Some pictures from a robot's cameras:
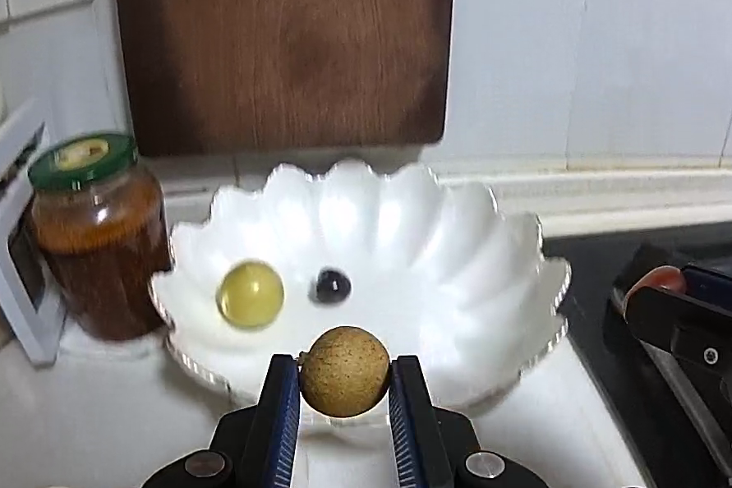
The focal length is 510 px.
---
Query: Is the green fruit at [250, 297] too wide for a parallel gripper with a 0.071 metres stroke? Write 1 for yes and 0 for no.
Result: 0
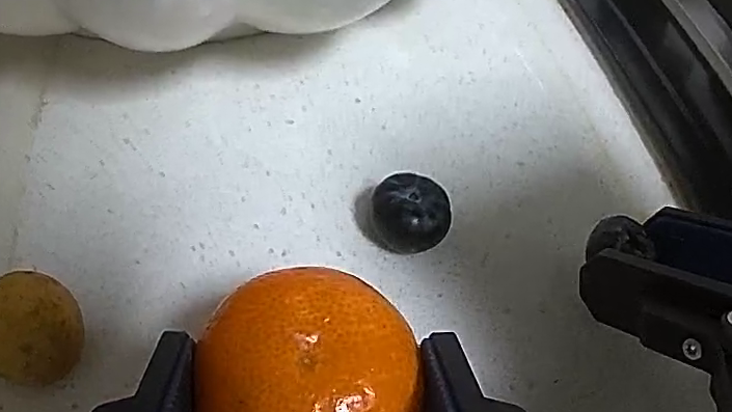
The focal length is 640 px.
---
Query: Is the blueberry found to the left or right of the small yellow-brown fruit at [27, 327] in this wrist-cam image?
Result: right
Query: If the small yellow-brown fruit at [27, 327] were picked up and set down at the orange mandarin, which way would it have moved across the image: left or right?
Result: right
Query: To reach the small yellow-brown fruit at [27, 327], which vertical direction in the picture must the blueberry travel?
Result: down
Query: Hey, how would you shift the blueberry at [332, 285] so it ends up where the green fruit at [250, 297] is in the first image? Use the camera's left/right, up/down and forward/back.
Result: left: 0.058 metres, then down: 0.006 metres, then back: 0.031 metres
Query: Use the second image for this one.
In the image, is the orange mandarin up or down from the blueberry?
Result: down
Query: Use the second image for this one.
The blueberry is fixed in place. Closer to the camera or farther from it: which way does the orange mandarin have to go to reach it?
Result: farther
